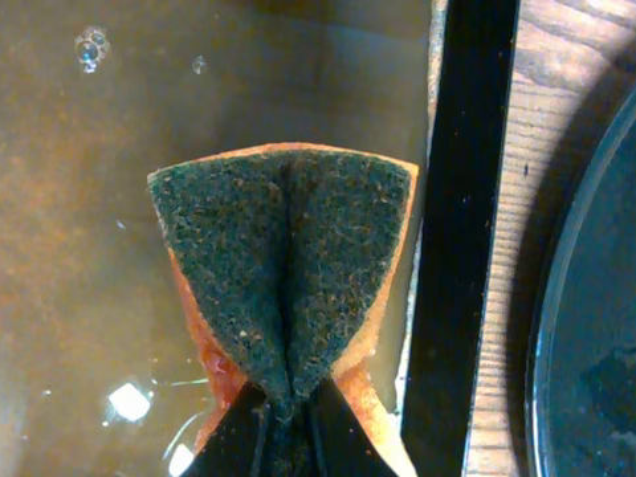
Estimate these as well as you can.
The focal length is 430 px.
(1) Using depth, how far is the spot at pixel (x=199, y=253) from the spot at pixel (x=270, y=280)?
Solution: The real-world distance between the spot at pixel (x=199, y=253) and the spot at pixel (x=270, y=280) is approximately 1.5 cm.
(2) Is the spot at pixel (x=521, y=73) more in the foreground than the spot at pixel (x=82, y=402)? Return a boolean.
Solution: False
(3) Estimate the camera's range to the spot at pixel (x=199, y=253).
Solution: The camera sees the spot at pixel (x=199, y=253) at a depth of 8.3 cm.
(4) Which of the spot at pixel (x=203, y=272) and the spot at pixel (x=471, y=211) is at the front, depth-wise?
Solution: Of the spot at pixel (x=203, y=272) and the spot at pixel (x=471, y=211), the camera is closer to the spot at pixel (x=203, y=272).
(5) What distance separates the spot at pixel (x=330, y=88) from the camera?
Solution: The z-distance from the camera to the spot at pixel (x=330, y=88) is 16.0 cm.
